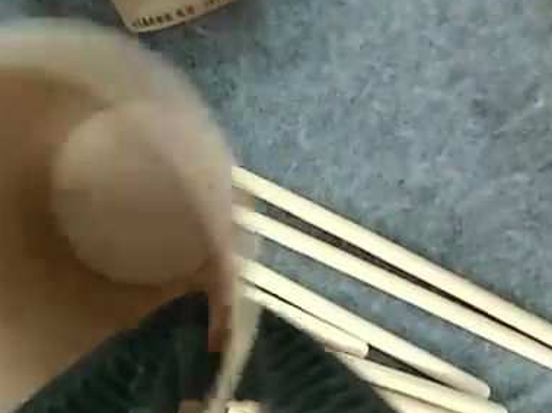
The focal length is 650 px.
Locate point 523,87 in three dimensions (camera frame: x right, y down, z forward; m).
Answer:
(0.073, -0.035, 0.198)

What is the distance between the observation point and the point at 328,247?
0.636ft

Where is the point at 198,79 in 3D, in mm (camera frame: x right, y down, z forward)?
(-23, -39, 197)

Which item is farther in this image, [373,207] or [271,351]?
[373,207]

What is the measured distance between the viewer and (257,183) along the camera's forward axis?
0.19m

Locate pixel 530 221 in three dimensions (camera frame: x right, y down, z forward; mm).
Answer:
(75, 4, 198)

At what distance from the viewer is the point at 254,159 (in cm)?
19.7

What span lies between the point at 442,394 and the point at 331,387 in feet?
0.32

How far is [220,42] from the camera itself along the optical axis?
0.20m

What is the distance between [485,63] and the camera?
19.8 cm

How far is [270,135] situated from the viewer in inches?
7.75

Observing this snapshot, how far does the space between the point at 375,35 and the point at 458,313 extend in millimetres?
86

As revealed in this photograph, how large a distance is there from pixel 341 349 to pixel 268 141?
65 millimetres

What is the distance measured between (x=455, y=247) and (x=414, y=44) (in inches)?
2.44

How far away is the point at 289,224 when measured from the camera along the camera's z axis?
0.20m

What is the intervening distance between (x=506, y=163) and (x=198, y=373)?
4.75 inches

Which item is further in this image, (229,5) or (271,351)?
(229,5)

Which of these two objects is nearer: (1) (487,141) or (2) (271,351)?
(2) (271,351)

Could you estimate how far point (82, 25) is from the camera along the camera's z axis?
0.645ft

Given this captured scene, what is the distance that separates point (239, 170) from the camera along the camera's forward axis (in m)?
0.19

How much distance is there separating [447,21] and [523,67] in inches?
1.04
